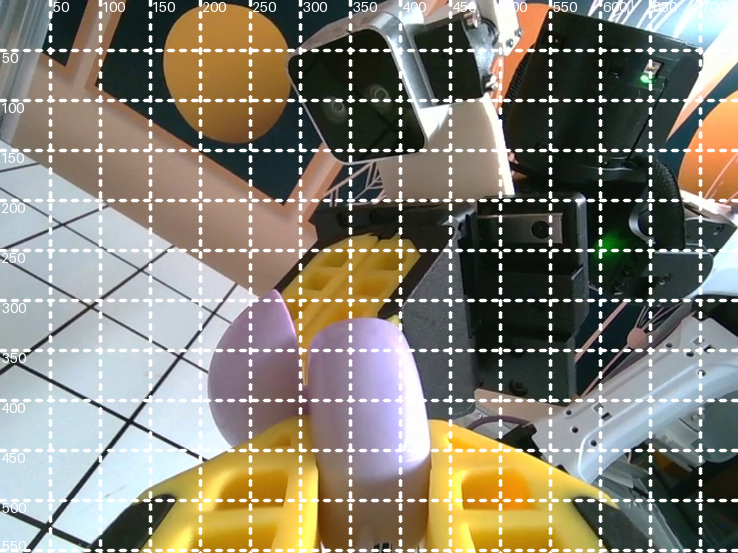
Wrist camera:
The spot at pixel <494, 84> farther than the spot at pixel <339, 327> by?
5.4 centimetres
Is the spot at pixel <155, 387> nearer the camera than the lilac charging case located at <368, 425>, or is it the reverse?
the lilac charging case located at <368, 425>
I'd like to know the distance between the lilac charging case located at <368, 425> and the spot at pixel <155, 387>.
41.1 centimetres
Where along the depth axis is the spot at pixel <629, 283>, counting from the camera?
23.1 centimetres
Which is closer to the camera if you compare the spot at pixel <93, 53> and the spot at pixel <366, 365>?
the spot at pixel <366, 365>
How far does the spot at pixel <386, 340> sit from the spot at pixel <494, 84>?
9.6 centimetres
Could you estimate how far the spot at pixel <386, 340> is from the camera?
8.1 centimetres
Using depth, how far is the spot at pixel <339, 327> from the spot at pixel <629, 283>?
20.3 centimetres
